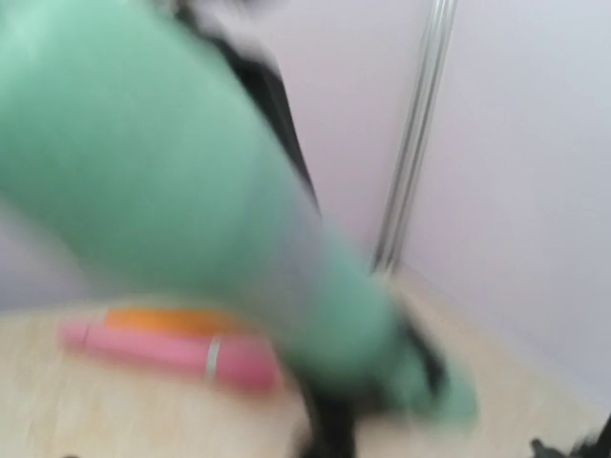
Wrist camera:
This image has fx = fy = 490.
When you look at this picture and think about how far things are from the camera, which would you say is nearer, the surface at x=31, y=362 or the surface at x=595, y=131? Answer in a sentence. The surface at x=31, y=362 is closest.
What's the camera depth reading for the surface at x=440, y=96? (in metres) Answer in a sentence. It's about 0.761 metres away.
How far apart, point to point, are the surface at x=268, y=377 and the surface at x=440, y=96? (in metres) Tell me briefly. Best guess: 0.534 metres.
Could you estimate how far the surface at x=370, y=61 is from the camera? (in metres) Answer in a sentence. The camera is 0.717 metres from the surface at x=370, y=61.
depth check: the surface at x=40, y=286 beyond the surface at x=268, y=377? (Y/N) Y
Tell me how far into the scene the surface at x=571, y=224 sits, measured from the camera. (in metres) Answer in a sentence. I'd estimate 0.585 metres.
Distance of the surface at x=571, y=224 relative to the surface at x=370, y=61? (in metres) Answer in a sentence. I'd say 0.374 metres.
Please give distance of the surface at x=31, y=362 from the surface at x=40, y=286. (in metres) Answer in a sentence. That's roughly 0.125 metres.
